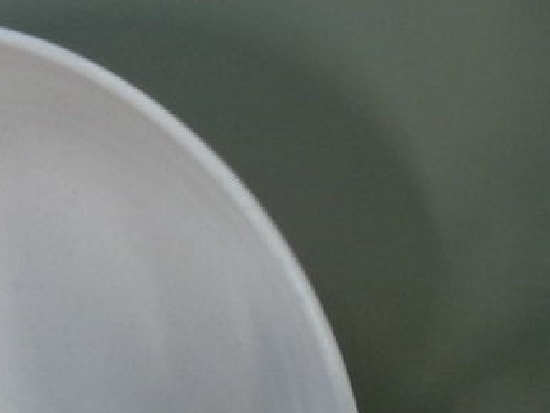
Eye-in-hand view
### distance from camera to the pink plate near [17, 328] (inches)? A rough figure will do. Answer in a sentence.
The camera depth at the pink plate near [17, 328] is 8 inches.

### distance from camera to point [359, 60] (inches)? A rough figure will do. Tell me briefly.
The camera depth at point [359, 60] is 9 inches.

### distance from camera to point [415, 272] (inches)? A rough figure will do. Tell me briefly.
The camera depth at point [415, 272] is 9 inches.

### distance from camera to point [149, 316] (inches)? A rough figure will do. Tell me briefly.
The camera depth at point [149, 316] is 8 inches.

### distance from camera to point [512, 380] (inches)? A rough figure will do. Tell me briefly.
The camera depth at point [512, 380] is 9 inches.

